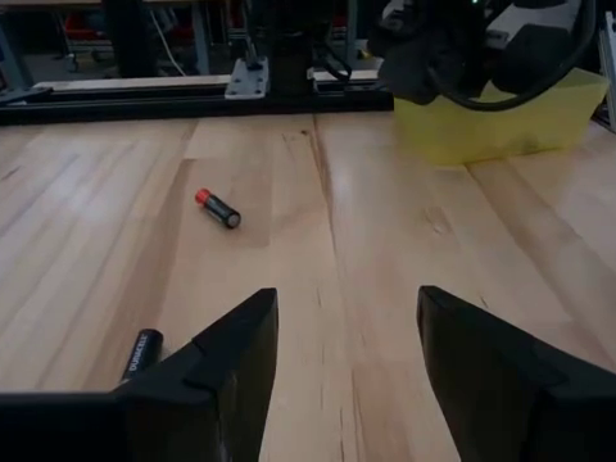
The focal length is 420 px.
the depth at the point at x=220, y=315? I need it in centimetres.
roughly 25.3 cm
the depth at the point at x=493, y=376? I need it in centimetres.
roughly 7.0 cm
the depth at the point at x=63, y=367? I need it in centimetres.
roughly 22.5 cm
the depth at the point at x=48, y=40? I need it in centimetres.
roughly 369.9 cm
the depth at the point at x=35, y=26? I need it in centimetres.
roughly 361.2 cm
